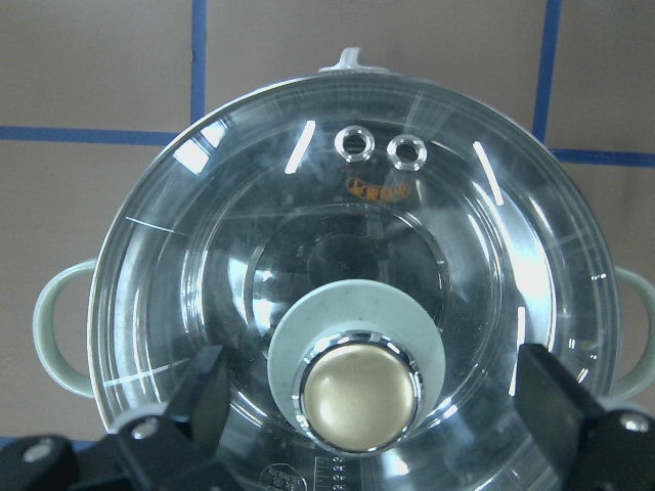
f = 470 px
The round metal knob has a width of 0.030 meters.
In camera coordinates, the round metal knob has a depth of 0.130 meters.
